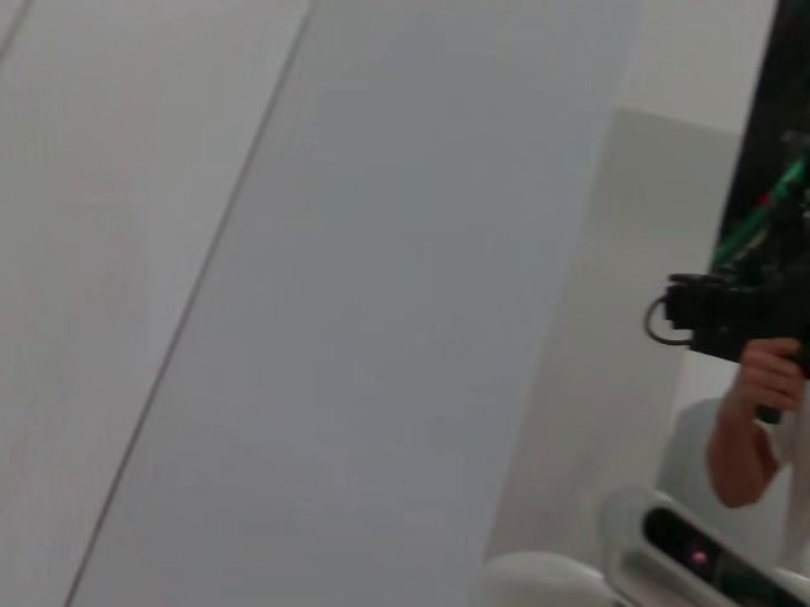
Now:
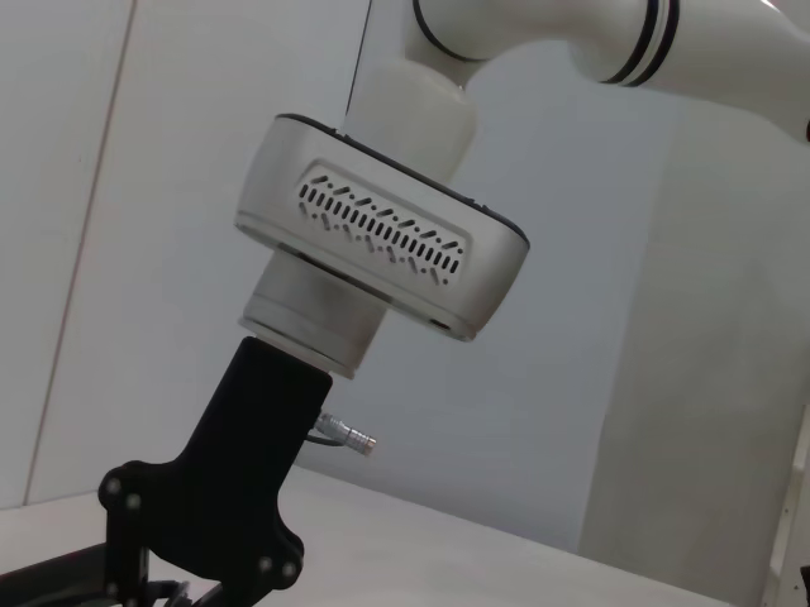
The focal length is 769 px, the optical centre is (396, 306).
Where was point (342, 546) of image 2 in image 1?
out of view
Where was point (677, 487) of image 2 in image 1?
out of view
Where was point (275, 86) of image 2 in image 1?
[121, 225]
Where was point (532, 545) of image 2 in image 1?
out of view
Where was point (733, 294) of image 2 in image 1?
[566, 485]
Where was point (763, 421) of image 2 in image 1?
out of view
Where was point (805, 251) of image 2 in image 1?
[634, 448]
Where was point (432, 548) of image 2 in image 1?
out of view
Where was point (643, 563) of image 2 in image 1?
out of view
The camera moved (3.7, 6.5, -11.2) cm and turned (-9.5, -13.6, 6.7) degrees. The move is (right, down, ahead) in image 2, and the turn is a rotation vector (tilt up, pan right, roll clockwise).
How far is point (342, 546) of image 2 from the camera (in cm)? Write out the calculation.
In image 1: out of view, so can't triangulate
Depth ~ 69.1 cm
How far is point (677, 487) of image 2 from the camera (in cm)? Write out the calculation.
In image 1: out of view, so can't triangulate
Depth ~ 146.7 cm
